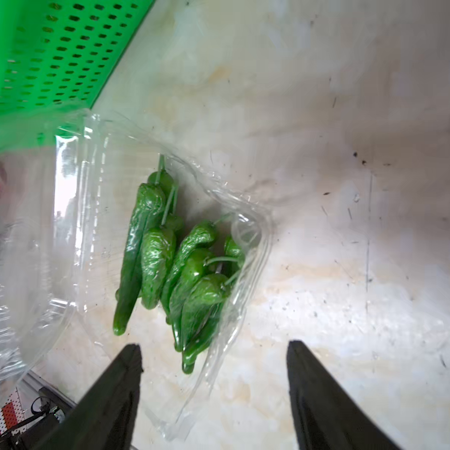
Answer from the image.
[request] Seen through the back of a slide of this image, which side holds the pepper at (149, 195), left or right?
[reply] right
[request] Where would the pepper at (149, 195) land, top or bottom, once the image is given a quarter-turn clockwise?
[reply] top
